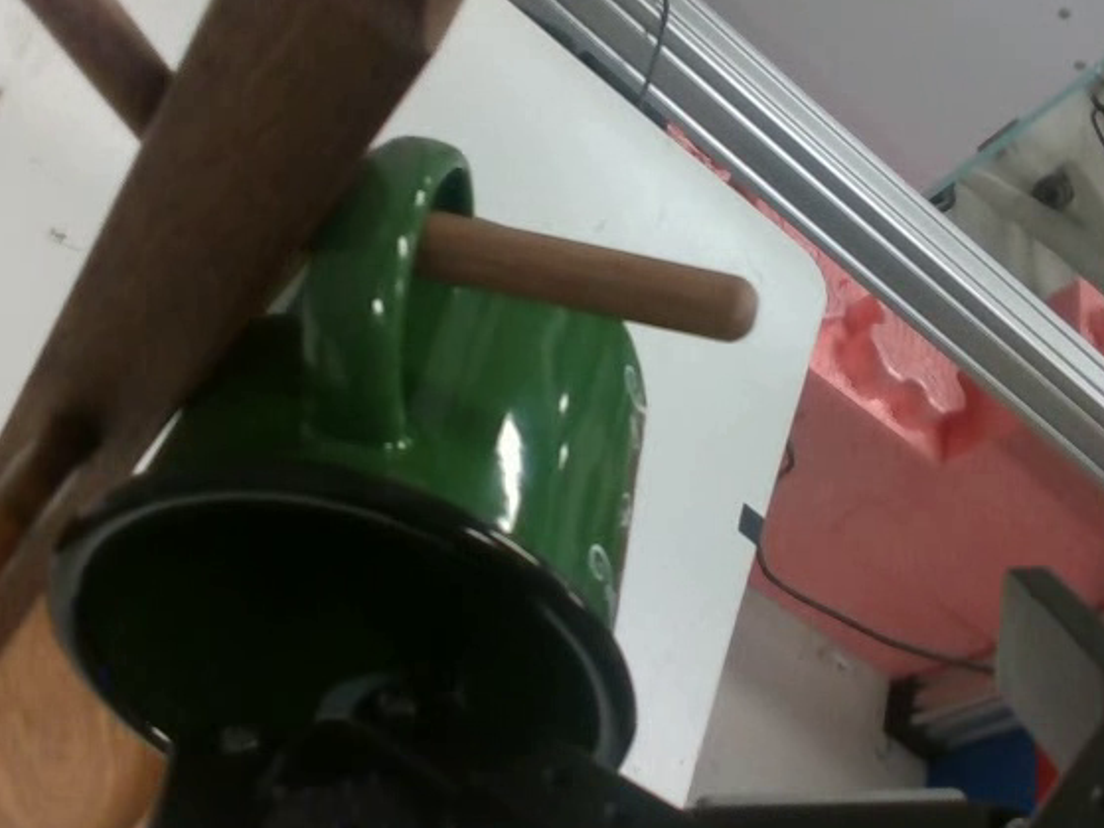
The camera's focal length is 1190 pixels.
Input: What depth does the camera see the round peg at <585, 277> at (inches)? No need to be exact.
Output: around 6 in
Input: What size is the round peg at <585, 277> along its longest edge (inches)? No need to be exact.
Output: around 2 in
